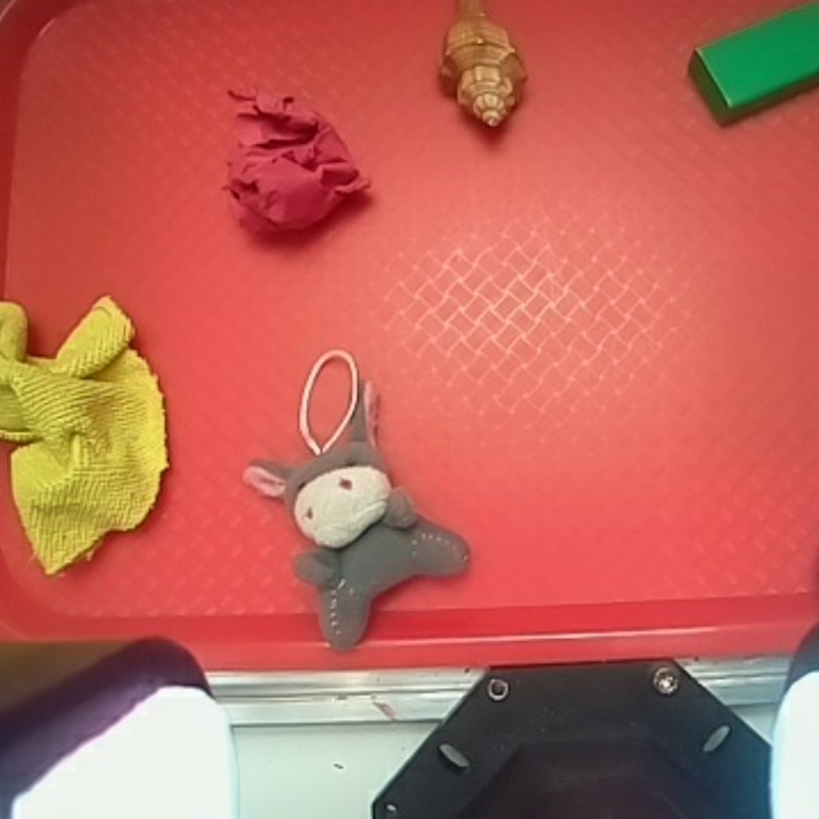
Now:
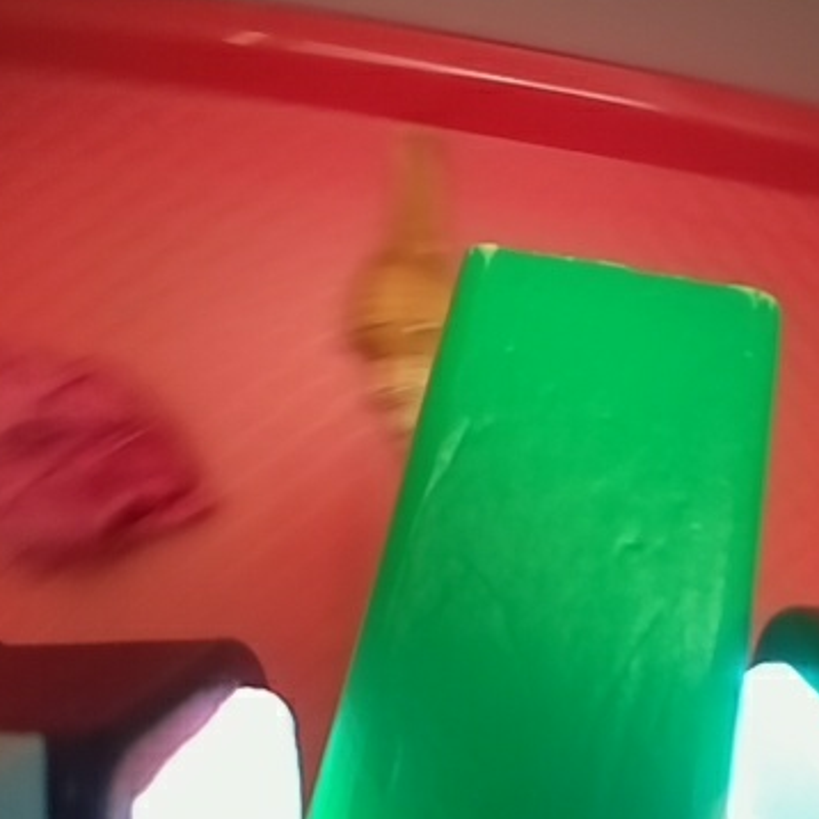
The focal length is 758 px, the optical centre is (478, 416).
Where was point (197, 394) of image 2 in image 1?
[356, 124]
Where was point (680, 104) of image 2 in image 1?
out of view
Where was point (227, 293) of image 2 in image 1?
[365, 66]
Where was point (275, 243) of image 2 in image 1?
[389, 35]
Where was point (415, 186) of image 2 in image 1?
out of view
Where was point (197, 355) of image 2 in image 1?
[353, 103]
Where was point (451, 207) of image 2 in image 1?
out of view
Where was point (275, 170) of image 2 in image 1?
out of view
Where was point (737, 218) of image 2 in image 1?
out of view
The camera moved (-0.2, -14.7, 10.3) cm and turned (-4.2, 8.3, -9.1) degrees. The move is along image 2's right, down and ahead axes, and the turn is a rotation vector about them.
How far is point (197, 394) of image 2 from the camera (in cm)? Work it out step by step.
In image 1: (356, 124)
Lens distortion: small
Corrected for the turn = (356, 124) rotated by (4.2, -8.3, 9.1) degrees = (290, 22)
Disparity in y = 22 - 394 = -372 px
Pixels from centre = 22 - 416 = -394 px
Depth = (focal length * move down - pixels from centre * move ahead) / disparity = (758 * (-14.7) - (-394) * 10.3) / (-372) = (-11142.6 - (-4058.2)) / (-372) = -7084.4 / (-372) = 19.0 cm
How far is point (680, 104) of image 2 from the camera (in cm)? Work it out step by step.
In image 1: out of view, so can't triangulate
Estimated depth ≈ 19.7 cm
